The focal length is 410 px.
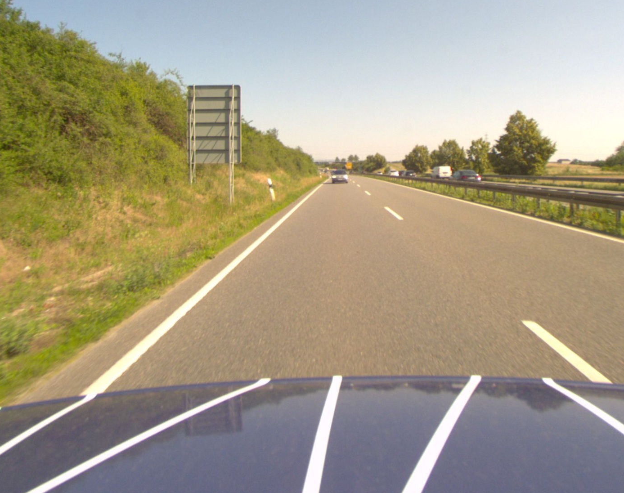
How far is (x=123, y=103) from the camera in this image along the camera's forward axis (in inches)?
563

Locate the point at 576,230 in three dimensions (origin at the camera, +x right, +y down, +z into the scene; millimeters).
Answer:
(6735, -401, 10050)

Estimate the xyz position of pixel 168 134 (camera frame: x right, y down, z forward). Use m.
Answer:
(-6.56, -5.19, 18.76)

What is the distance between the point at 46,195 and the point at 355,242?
7.43 m

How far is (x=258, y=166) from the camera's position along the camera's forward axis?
33351 millimetres

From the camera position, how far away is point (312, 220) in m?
13.4

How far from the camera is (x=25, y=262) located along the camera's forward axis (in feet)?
24.3

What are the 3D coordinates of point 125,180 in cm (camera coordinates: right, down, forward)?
(-565, -206, 1273)

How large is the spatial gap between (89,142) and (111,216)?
264 centimetres

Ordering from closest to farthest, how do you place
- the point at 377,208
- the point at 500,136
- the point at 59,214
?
the point at 59,214
the point at 377,208
the point at 500,136

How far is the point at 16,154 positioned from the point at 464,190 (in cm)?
2090

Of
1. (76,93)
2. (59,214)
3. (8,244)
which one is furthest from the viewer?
(76,93)

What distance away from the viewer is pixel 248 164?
103ft

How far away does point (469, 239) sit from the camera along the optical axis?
9116 mm

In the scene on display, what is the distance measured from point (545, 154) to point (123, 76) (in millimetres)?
43578

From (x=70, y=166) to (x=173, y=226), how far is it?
3041mm

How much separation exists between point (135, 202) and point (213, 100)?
805 centimetres

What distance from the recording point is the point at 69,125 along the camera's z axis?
12.4 m

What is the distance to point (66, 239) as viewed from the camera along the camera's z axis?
883cm

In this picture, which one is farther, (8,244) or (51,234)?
(51,234)

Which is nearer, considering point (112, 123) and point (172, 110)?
point (112, 123)

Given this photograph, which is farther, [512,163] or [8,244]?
[512,163]

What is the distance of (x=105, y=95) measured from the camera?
40.2 feet
